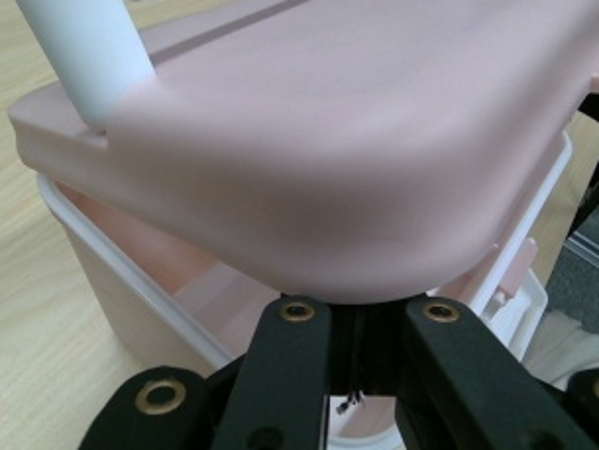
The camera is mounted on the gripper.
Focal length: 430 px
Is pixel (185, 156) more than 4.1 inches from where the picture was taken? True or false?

false

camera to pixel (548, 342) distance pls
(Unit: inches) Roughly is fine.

15 inches

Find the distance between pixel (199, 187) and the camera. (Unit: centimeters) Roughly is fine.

8 centimeters

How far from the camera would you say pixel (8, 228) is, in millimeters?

279 millimeters

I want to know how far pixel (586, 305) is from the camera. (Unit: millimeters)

1177 millimeters

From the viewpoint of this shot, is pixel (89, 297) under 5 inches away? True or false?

false

